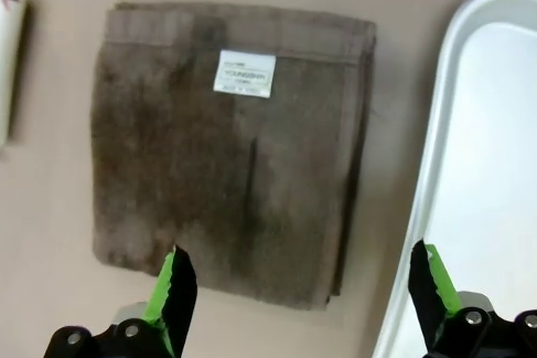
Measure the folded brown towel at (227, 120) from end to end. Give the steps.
Actual size ~ 16.8 cm
Edges: (204, 286), (244, 6)
Size in pixels = sqrt((244 - 204)**2 + (286 - 6)**2) = 283 px
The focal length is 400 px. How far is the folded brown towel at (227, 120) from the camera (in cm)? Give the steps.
Distance from the camera = focal length * actual size / size in pixels = 400 * 16.8 / 283 = 23.7 cm
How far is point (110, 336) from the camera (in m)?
0.09
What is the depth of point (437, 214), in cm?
21.8
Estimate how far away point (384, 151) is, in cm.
22.3
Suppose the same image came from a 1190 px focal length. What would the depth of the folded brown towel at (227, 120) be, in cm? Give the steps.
Distance from the camera = focal length * actual size / size in pixels = 1190 * 16.8 / 283 = 70.6 cm
